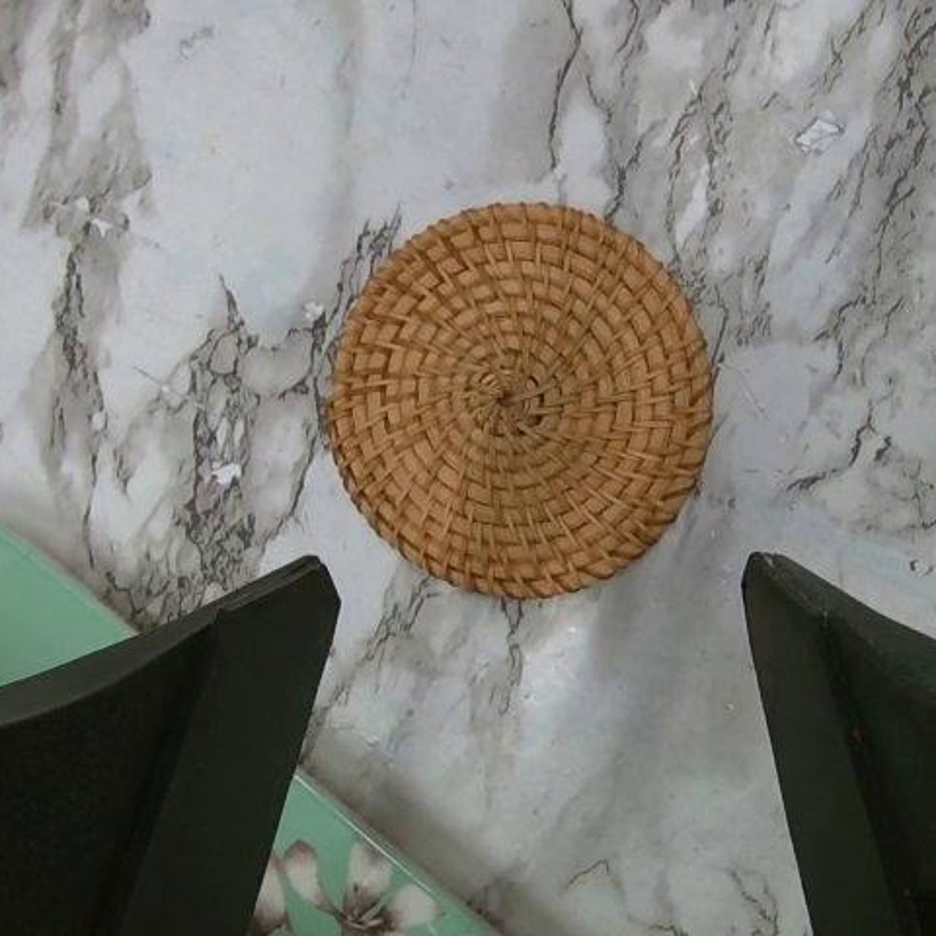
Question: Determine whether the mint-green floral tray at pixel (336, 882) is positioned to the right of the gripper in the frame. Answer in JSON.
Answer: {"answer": false}

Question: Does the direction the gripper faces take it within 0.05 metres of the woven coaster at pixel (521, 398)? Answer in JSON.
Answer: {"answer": true}

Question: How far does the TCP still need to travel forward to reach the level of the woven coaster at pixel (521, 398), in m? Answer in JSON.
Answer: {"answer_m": 0.068}

